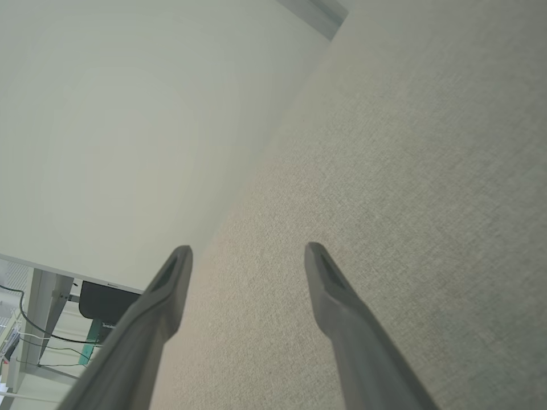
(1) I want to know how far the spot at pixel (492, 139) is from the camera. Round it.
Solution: 6 in
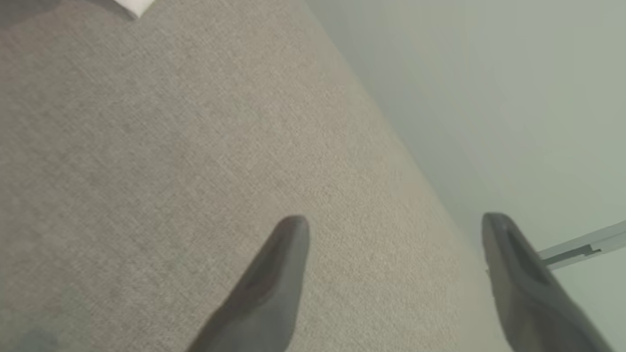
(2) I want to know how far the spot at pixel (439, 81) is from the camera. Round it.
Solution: 28 in
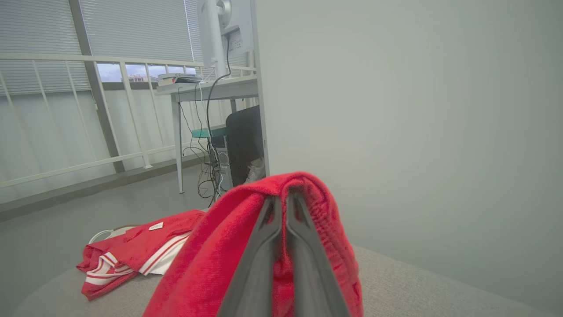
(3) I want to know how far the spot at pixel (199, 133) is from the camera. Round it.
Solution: 47 in
